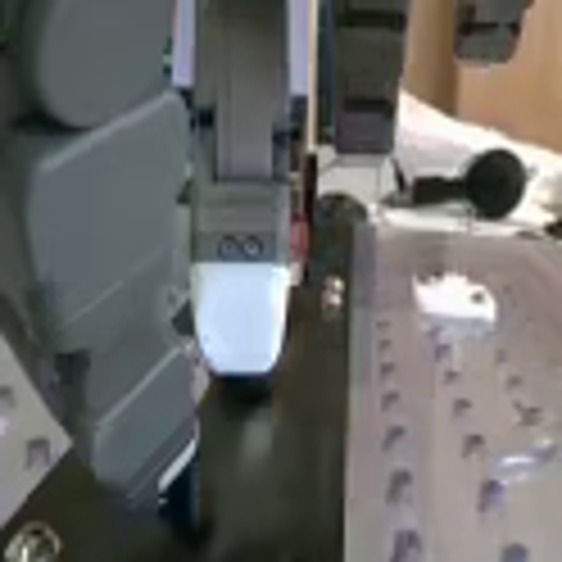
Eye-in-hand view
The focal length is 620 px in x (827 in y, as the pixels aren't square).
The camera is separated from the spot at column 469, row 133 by 1200 millimeters.
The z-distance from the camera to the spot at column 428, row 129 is 1187 millimeters.
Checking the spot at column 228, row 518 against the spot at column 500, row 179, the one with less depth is the spot at column 228, row 518.
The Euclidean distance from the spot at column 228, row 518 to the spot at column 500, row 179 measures 1042 millimeters.
